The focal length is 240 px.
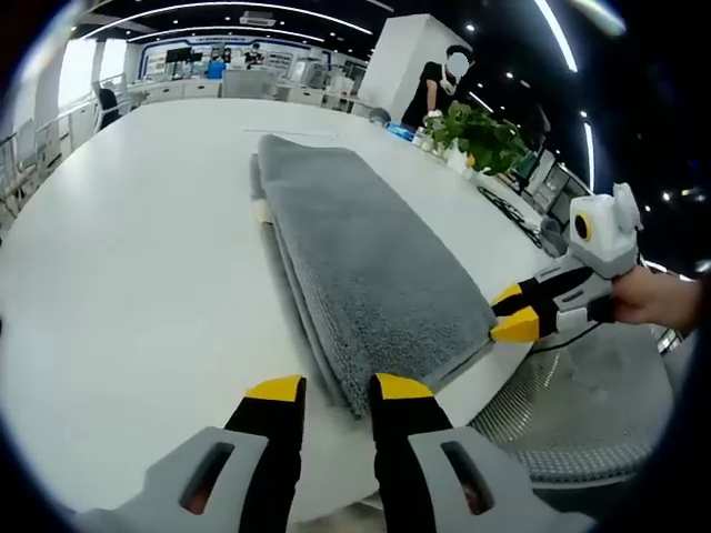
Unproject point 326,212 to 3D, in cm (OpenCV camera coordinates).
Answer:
(-2.0, -5.4, 21.9)

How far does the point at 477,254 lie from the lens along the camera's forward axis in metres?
0.317

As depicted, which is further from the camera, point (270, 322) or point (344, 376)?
point (270, 322)

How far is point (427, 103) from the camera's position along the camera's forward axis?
1343mm

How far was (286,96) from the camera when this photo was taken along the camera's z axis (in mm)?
2075

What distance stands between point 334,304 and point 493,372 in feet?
0.528

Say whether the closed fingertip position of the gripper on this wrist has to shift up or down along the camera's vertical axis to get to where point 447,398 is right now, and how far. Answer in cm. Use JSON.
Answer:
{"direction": "down", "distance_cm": 4.3}

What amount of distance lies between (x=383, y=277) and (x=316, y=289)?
0.188 ft

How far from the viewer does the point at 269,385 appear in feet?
0.295

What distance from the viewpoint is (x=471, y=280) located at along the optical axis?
0.718 ft

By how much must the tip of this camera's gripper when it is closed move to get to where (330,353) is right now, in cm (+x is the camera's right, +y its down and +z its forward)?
(-0.7, -0.3, 0.3)

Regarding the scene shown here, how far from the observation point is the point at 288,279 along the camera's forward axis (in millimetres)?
172

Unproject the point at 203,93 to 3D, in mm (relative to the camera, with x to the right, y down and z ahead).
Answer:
(-1498, -1836, 1579)

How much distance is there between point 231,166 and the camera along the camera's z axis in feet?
0.903

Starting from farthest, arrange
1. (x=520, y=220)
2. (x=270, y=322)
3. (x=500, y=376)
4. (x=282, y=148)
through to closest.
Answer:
(x=520, y=220) > (x=282, y=148) > (x=500, y=376) > (x=270, y=322)

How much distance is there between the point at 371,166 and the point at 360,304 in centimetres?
36.6

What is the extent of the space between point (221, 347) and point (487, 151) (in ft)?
2.837

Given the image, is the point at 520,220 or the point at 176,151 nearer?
the point at 176,151

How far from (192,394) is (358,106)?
151.20 inches

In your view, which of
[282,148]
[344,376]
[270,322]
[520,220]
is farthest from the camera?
[520,220]

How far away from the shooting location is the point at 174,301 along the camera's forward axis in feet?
0.414

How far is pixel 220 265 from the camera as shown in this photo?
16.0 cm

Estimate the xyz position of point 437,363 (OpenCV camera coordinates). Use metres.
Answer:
(0.062, 0.065, 0.144)

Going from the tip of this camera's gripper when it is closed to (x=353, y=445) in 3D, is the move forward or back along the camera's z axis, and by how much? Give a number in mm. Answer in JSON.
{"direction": "back", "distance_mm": 21}

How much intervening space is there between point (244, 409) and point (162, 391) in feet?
0.218

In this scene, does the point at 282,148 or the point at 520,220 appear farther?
the point at 520,220

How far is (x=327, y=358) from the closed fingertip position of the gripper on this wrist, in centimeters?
1.0
